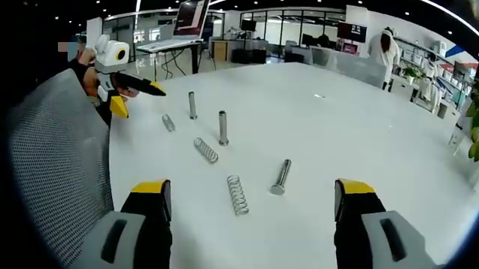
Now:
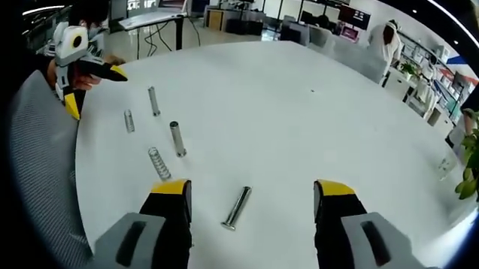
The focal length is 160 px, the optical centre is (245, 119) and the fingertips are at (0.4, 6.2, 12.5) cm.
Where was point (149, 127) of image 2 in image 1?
[188, 127]
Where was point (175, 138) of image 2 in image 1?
[221, 127]
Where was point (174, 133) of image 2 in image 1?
[221, 121]
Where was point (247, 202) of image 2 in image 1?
[289, 171]
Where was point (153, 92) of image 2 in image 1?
[192, 96]
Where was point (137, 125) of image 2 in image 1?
[177, 126]
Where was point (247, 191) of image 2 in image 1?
[288, 162]
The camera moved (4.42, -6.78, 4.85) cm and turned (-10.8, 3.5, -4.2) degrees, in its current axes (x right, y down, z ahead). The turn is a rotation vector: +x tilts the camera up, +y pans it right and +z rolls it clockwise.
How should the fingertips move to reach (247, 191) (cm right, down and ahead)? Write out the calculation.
Match in image 1: (288, 162)
Lens distortion: small
With the camera's turn undone = (288, 162) rotated by (10.8, -3.5, 4.2) degrees = (274, 133)
Disparity in y = 133 - 191 = -58 px
Pixels from centre = 133 - 119 = 14 px
Depth = (focal length * move down - pixels from centre * move ahead) / disparity = (160 * (-6.78) - 14 * 4.85) / (-58) = (-1084.8 - 67.9) / (-58) = -1152.7 / (-58) = 19.9 cm
Right of the camera ≈ 0.3 cm
Down from the camera ≈ 9.5 cm
Offset = (right, down, depth) - fingertips = (0.3, 9.5, 19.9) - (0.4, 6.2, 12.5) = (-0.1, 3.3, 7.4) cm
Between the fingers? no
